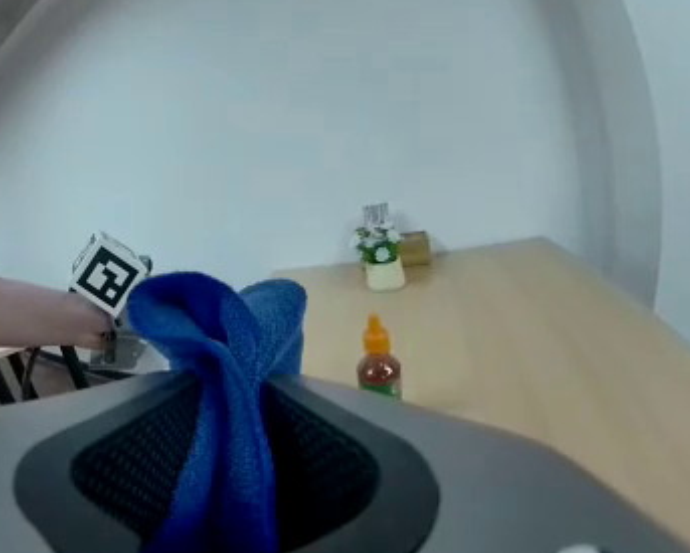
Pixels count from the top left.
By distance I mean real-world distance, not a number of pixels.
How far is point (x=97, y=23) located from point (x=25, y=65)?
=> about 81.6 cm
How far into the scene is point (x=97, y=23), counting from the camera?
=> about 84.7 cm
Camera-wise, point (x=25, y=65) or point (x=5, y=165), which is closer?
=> point (x=25, y=65)
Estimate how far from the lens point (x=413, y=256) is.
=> about 100.3 cm
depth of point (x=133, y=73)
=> about 95.2 cm
